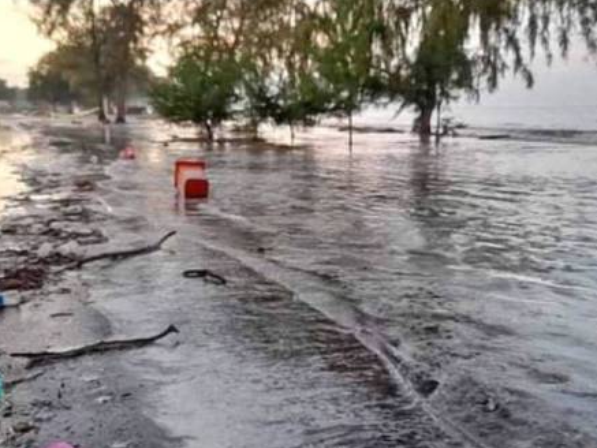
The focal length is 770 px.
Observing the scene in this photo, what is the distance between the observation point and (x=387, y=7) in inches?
1237

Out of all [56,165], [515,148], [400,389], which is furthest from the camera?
[515,148]

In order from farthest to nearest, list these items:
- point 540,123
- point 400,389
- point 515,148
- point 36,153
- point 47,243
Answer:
point 540,123
point 515,148
point 36,153
point 47,243
point 400,389

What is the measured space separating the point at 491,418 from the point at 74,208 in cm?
895

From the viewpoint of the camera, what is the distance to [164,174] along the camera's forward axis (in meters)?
17.7

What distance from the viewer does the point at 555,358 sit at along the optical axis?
4.81m

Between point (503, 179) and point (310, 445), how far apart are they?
13.8 m

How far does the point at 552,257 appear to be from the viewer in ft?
26.2

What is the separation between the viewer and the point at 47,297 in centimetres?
626

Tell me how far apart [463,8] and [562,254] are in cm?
2455

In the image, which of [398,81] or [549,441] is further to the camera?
[398,81]

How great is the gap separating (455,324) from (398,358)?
0.92 m

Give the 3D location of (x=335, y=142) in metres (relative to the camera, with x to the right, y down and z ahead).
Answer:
(1.64, -3.61, 34.23)

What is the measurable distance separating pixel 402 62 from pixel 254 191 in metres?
19.8

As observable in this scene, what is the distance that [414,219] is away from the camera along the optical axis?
10719 mm

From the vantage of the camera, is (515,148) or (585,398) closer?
(585,398)

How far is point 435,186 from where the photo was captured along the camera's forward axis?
1517 cm

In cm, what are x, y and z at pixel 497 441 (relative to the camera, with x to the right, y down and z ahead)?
(94, 103, 363)

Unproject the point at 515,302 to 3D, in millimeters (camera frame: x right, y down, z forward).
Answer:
(1742, 630, 6171)

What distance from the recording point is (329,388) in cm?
431

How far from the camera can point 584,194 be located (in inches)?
534

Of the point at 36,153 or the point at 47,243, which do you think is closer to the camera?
the point at 47,243

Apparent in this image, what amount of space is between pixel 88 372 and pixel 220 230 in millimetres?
5362
